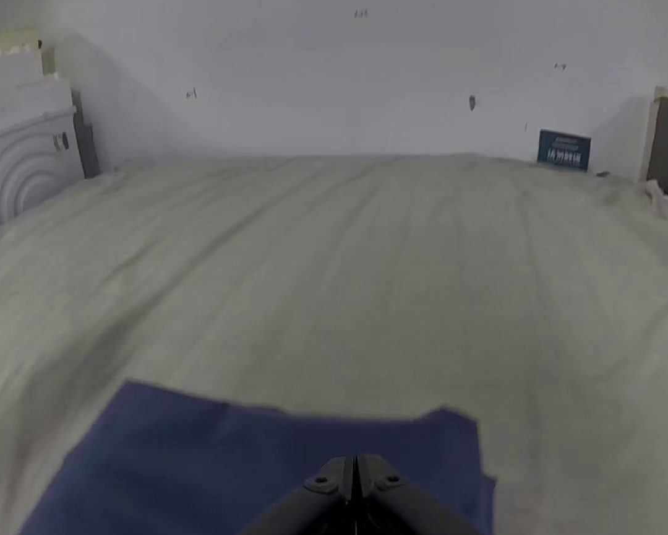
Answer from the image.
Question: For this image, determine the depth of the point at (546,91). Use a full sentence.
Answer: The z-distance from the camera to the point at (546,91) is 84.9 centimeters.

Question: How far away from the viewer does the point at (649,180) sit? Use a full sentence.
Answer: Relative to the camera, the point at (649,180) sits at a depth of 80.9 centimeters.

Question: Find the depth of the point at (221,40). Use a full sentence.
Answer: The picture puts the point at (221,40) at a depth of 106.8 centimeters.

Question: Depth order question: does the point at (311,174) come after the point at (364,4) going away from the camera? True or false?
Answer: False

